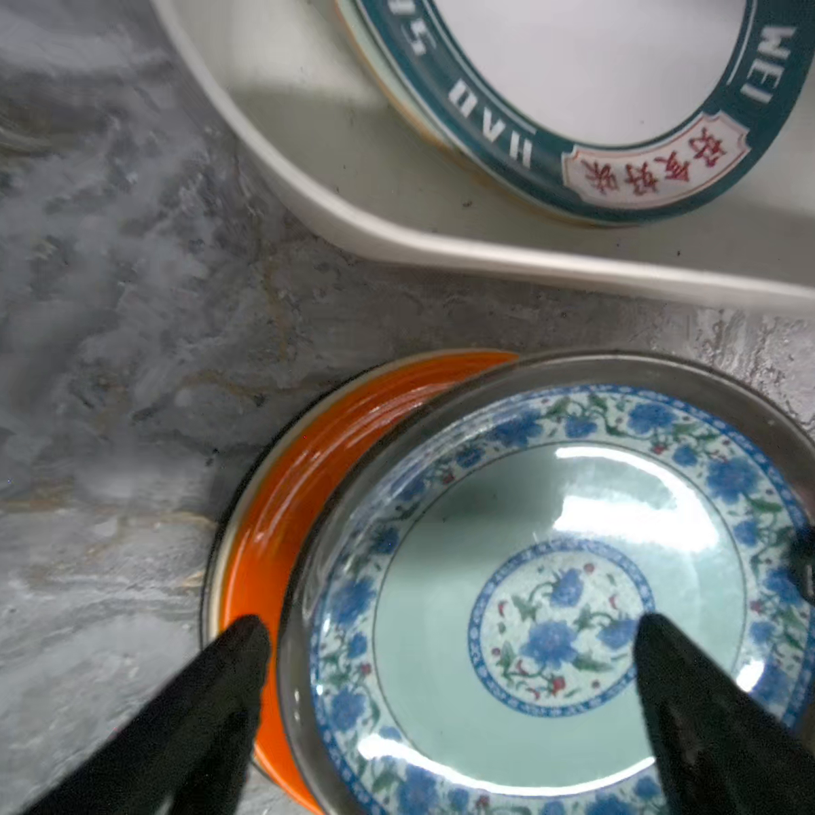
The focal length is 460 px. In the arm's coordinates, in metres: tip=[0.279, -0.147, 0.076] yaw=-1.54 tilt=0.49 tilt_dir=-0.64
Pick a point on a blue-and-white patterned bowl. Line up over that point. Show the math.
Blue-and-white patterned bowl: pixel (593, 490)
Going straight down, the gripper lands at: (414, 576)
Gap right in the picture ≈ 0.047 m
Gap up in the picture ≈ 0.022 m
Picture right, in the arm's axes = (cos(yaw), sin(yaw)) = (cos(-1.54), sin(-1.54)) = (0.031, -1.000)
Picture up, in the arm's axes = (-sin(yaw), cos(yaw)) = (1.000, 0.031)
Move = gap right * picture right + gap up * picture up = 0.047 * (0.031, -1.000) + 0.022 * (1.000, 0.031) = (0.023, -0.046) m
Target = tip + move = (0.279, -0.147) + (0.023, -0.046) = (0.302, -0.193) m
Distance to move = sqrt(0.023^2 + (-0.046)^2) = 0.051 m
Lined up before moving (within 0.02 m)? 0.051 >= 0.02, so no
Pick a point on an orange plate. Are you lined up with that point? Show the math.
Orange plate: pixel (331, 437)
Going straight down, the gripper lands at: (414, 576)
Gap right in the picture ≈ -0.020 m
Gap up in the picture ≈ 0.035 m
Picture right, in the arm's axes = (cos(yaw), sin(yaw)) = (cos(-1.54), sin(-1.54)) = (0.031, -1.000)
Picture up, in the arm's axes = (-sin(yaw), cos(yaw)) = (1.000, 0.031)
Move = gap right * picture right + gap up * picture up = -0.020 * (0.031, -1.000) + 0.035 * (1.000, 0.031) = (0.034, 0.021) m
Target = tip + move = (0.279, -0.147) + (0.034, 0.021) = (0.313, -0.126) m
Distance to move = sqrt(0.034^2 + 0.021^2) = 0.040 m
Lined up (within 0.02 m)? 0.040 >= 0.02, so no
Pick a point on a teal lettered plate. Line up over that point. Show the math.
Teal lettered plate: pixel (616, 106)
Going straight down, the gripper lands at: (414, 576)
Gap right in the picture ≈ 0.085 m
Gap up in the picture ≈ 0.138 m
Picture right, in the arm's axes = (cos(yaw), sin(yaw)) = (cos(-1.54), sin(-1.54)) = (0.031, -1.000)
Picture up, in the arm's axes = (-sin(yaw), cos(yaw)) = (1.000, 0.031)
Move = gap right * picture right + gap up * picture up = 0.085 * (0.031, -1.000) + 0.138 * (1.000, 0.031) = (0.141, -0.081) m
Target = tip + move = (0.279, -0.147) + (0.141, -0.081) = (0.420, -0.228) m
Distance to move = sqrt(0.141^2 + (-0.081)^2) = 0.163 m
Lined up before moving (within 0.02 m)? 0.163 >= 0.02, so no
